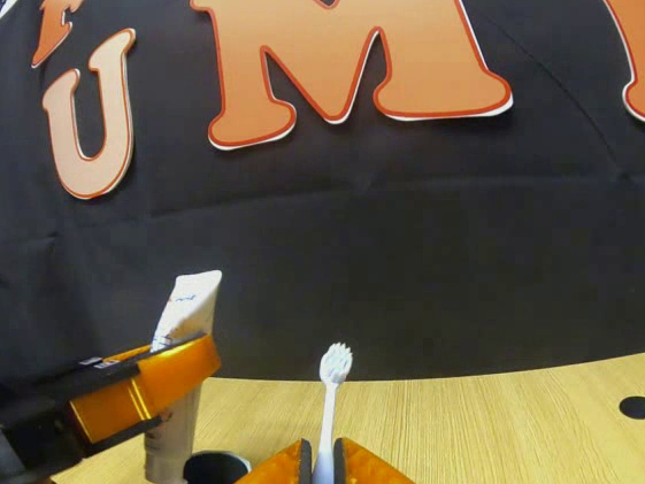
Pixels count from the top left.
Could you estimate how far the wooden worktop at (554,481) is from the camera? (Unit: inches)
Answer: Roughly 8.5 inches.
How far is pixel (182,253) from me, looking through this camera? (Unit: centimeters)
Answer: Roughly 49.4 centimeters.
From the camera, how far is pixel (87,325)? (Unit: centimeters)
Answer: Roughly 57.1 centimeters.
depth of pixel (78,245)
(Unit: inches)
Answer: Roughly 21.0 inches.
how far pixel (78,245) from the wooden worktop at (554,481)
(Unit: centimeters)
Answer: Roughly 74.8 centimeters.
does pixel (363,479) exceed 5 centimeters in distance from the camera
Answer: Yes.
